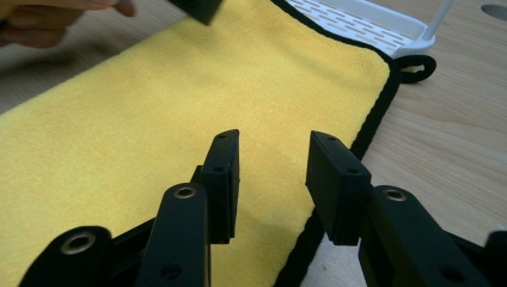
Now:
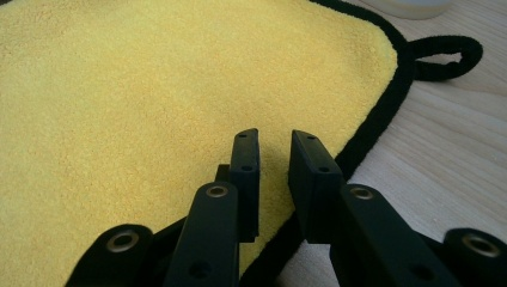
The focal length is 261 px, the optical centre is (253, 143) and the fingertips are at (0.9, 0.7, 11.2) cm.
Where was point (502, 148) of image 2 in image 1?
[470, 159]
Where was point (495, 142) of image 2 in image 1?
[465, 155]
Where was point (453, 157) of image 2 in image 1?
[438, 165]
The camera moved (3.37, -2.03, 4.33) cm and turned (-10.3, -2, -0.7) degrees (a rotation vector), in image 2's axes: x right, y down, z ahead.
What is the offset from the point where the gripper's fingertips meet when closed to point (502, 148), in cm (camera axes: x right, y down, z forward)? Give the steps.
In image 1: (470, 159)
Lens distortion: small
Corrected for the turn = (470, 159) rotated by (10.3, 2, 0.7) degrees = (487, 114)
Shift in y = 114 − 148 = -34 px
Pixels from centre = 114 − 143 = -29 px
Depth = (focal length × move down − pixels from centre × move ahead) / shift = (261 × (-2.03) − (-29) × 4.33) / (-34) = (-529.83 − (-125.57)) / (-34) = -404.26 / (-34) = 11.9 cm
Right of the camera ≈ 11.5 cm
Down from the camera ≈ 0.3 cm
Offset = (right, down, depth) − fingertips = (11.5, 0.3, 11.9) − (0.9, 0.7, 11.2) = (10.6, -0.4, 0.7) cm
Is that point where the fingertips would close? no
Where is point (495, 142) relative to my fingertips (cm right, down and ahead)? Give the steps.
In image 1: (465, 155)
Lens distortion: small
Corrected for the turn = (465, 155) rotated by (10.3, 2, 0.7) degrees = (482, 110)
Shift in y = 110 − 142 = -32 px
Pixels from centre = 110 − 143 = -33 px
Depth = (focal length × move down − pixels from centre × move ahead) / shift = (261 × (-2.03) − (-33) × 4.33) / (-32) = (-529.83 − (-142.89)) / (-32) = -386.94 / (-32) = 12.1 cm
Right of the camera ≈ 11.4 cm
Down from the camera ≈ 0.0 cm
Offset = (right, down, depth) − fingertips = (11.4, 0.0, 12.1) − (0.9, 0.7, 11.2) = (10.5, -0.7, 0.9) cm
Is that point where the fingertips would close? no
